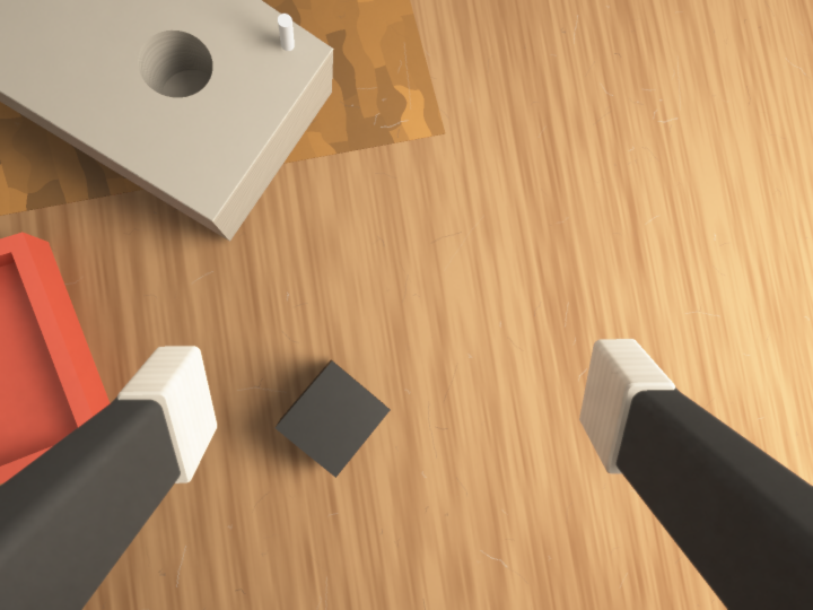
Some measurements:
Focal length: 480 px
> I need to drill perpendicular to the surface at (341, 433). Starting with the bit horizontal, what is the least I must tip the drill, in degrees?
roughly 90 degrees
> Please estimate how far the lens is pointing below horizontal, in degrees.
roughly 79 degrees
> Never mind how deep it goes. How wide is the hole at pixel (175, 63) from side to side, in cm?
roughly 3.8 cm
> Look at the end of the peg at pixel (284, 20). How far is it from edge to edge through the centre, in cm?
roughly 0.7 cm
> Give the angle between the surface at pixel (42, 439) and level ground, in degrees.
roughly 0 degrees
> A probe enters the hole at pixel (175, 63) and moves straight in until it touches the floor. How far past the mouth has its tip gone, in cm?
roughly 3.8 cm
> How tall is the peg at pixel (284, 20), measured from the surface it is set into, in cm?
roughly 2.1 cm
